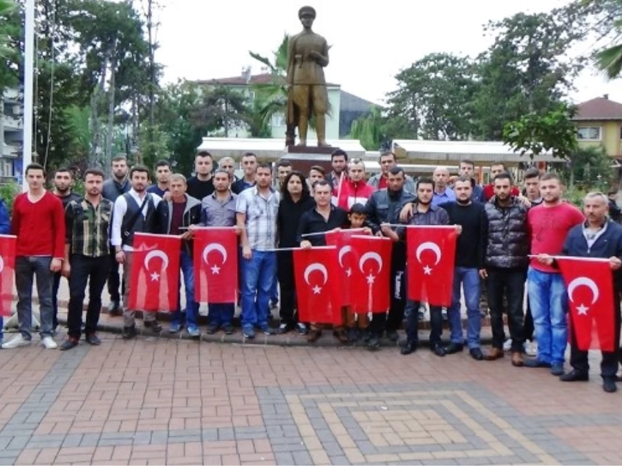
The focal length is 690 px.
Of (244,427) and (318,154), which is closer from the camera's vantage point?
(244,427)

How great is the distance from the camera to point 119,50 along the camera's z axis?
45.0 meters

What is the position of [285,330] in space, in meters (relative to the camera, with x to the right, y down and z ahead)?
(-0.31, 1.16, 8.21)

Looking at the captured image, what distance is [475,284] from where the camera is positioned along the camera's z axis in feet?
24.0

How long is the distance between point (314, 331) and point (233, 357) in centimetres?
106

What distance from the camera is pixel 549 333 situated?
7044 mm

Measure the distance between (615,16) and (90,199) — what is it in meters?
23.0

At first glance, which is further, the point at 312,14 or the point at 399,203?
the point at 312,14

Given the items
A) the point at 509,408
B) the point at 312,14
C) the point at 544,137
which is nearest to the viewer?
the point at 509,408

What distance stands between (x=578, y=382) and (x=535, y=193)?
2078 millimetres

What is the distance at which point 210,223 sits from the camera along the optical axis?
25.8 ft

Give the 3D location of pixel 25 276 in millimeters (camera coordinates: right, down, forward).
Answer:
(-3083, 470, 7418)

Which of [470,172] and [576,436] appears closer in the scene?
[576,436]

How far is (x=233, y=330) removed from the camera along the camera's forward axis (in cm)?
818

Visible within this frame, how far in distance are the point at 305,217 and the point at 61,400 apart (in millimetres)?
3192

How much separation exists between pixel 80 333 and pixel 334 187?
149 inches

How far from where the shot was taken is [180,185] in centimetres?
782

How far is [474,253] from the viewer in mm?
7281

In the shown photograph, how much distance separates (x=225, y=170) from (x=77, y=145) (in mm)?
33163

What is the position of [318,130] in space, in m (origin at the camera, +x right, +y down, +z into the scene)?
(0.14, -1.85, 12.51)

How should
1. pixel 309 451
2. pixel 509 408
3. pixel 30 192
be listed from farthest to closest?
pixel 30 192 > pixel 509 408 > pixel 309 451

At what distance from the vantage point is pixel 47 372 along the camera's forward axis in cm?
661

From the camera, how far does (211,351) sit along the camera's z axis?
7494 mm
